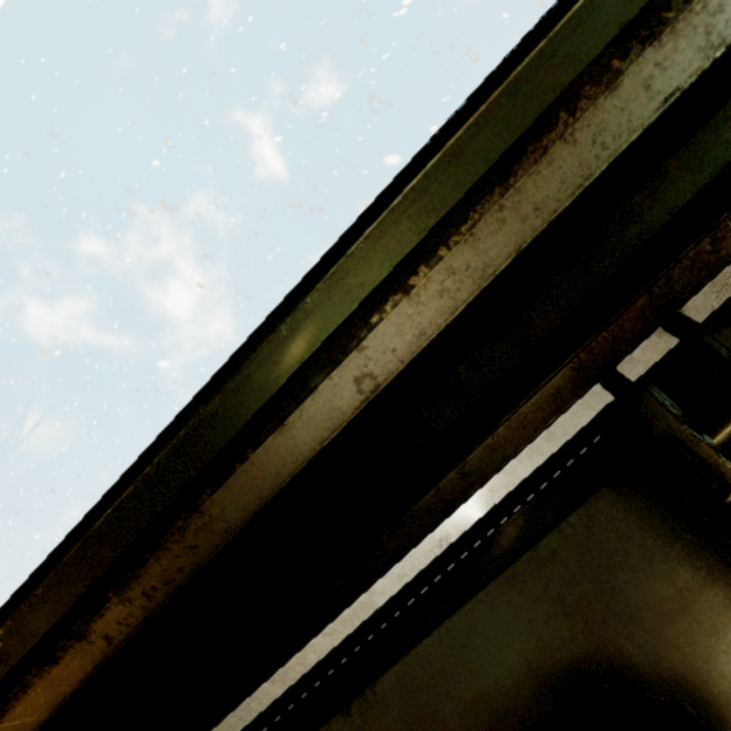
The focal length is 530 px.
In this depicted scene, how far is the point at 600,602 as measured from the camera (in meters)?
0.93

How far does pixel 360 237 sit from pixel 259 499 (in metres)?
0.53

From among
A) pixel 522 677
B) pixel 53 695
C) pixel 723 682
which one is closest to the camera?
pixel 723 682

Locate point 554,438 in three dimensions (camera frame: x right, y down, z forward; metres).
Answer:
(0.38, 0.15, 1.03)

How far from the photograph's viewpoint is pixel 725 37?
2.92ft

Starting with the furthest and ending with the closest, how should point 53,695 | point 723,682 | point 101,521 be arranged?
point 53,695, point 101,521, point 723,682

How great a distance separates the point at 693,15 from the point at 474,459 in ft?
2.65

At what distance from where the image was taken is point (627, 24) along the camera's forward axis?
88 cm

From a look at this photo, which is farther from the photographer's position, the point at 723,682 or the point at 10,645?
the point at 10,645

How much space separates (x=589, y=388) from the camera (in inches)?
39.9

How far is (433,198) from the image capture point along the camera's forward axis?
927 mm

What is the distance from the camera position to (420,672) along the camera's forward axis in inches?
41.2

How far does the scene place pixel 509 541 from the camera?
105cm

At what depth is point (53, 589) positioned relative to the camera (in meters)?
1.06

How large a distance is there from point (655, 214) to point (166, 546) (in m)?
1.11

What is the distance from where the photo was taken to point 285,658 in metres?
1.13

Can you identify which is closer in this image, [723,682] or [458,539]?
[723,682]

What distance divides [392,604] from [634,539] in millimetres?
514

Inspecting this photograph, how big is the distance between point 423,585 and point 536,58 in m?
0.99

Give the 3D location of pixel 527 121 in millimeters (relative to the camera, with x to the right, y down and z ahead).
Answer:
(267, -390, 907)

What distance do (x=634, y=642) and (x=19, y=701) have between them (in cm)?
129

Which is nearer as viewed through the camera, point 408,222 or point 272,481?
point 408,222

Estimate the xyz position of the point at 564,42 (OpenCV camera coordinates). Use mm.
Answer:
(314, -498, 885)
